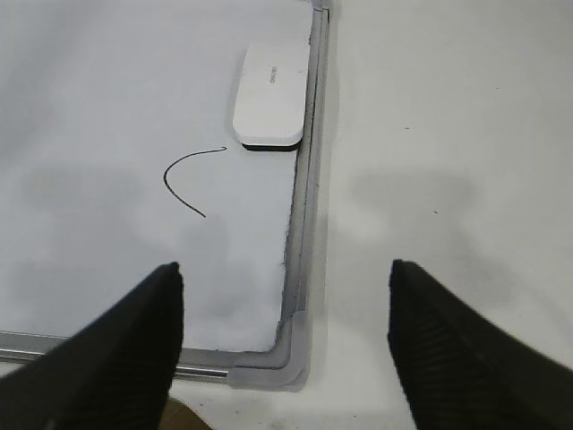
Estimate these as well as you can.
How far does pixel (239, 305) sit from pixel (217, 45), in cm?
Somewhere around 30.1 centimeters.
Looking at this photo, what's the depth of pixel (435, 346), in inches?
About 3.6 inches from the camera.
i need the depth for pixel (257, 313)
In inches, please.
Its depth is about 12.0 inches.
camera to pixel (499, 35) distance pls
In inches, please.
19.0 inches from the camera.
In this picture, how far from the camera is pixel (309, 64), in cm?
Looks like 45.2 centimeters.
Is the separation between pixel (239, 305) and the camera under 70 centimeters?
Yes.
